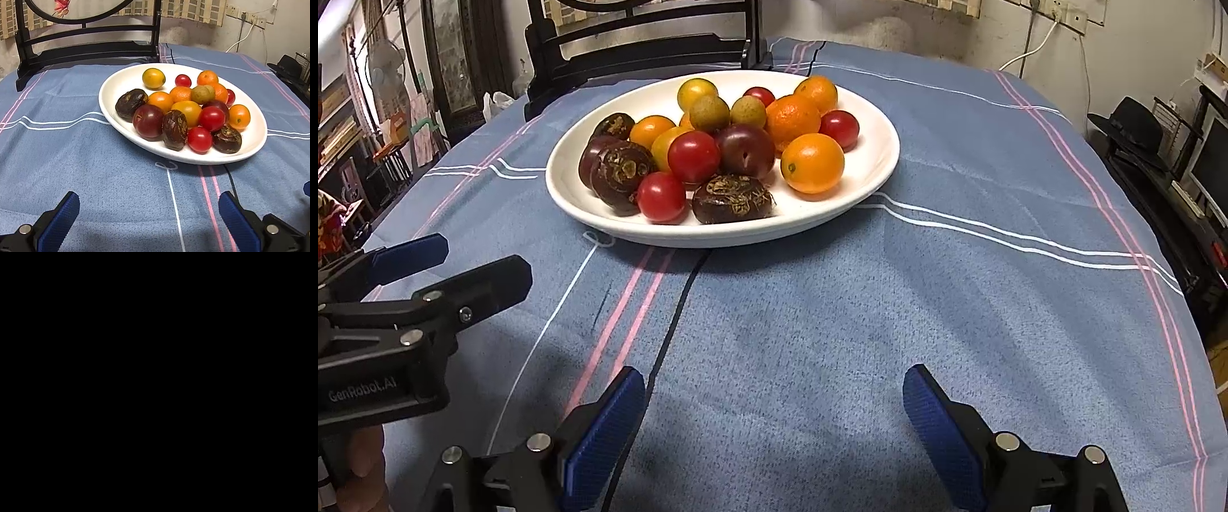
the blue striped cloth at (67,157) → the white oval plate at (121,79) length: 6 inches
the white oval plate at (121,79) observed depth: 11 inches
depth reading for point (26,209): 5 inches
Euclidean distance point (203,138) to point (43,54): 17 inches
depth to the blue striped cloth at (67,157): 7 inches
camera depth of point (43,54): 14 inches
